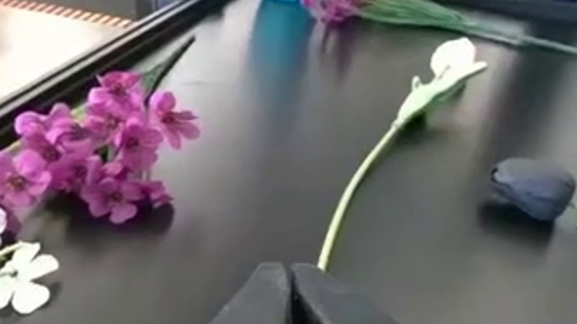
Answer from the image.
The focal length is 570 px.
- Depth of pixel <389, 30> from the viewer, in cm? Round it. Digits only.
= 60
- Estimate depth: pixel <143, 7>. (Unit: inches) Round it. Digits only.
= 95
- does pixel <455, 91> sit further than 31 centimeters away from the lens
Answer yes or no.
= Yes
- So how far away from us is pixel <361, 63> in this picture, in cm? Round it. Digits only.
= 53
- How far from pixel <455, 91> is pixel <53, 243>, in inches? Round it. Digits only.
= 13
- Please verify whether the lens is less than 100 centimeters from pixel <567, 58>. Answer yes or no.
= Yes
